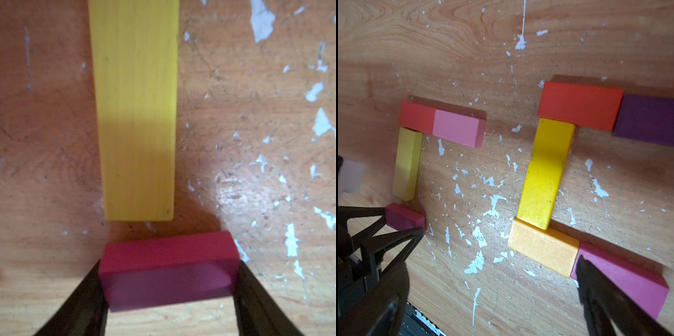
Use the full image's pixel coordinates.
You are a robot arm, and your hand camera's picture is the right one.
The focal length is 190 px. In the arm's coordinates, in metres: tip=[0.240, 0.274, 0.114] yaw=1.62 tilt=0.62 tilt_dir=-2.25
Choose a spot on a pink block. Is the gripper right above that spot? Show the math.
Pink block: at (458, 128)
Where the gripper would land: (539, 218)
Gap right in the image ≈ -0.089 m
Gap up in the image ≈ 0.078 m
Image right, in the arm's axes = (cos(yaw), sin(yaw)) = (cos(1.62), sin(1.62)) = (-0.049, 0.999)
Image up, in the arm's axes = (-sin(yaw), cos(yaw)) = (-0.999, -0.049)
Move = gap right × image right + gap up × image up = -0.089 × (-0.049, 0.999) + 0.078 × (-0.999, -0.049) = (-0.074, -0.093) m
Goal = tip + move = (0.240, 0.274) + (-0.074, -0.093) = (0.166, 0.181) m
Length of the move = √((-0.074)² + (-0.093)²) = 0.119 m
Lined up (within 0.02 m)? 0.119 ≥ 0.02, so no
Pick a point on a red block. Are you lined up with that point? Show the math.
Red block: at (415, 116)
Where the gripper would land: (539, 218)
Gap right in the image ≈ -0.153 m
Gap up in the image ≈ 0.096 m
Image right, in the arm's axes = (cos(yaw), sin(yaw)) = (cos(1.62), sin(1.62)) = (-0.049, 0.999)
Image up, in the arm's axes = (-sin(yaw), cos(yaw)) = (-0.999, -0.049)
Move = gap right × image right + gap up × image up = -0.153 × (-0.049, 0.999) + 0.096 × (-0.999, -0.049) = (-0.088, -0.158) m
Goal = tip + move = (0.240, 0.274) + (-0.088, -0.158) = (0.152, 0.116) m
Length of the move = √((-0.088)² + (-0.158)²) = 0.181 m
Lined up (within 0.02 m)? 0.181 ≥ 0.02, so no
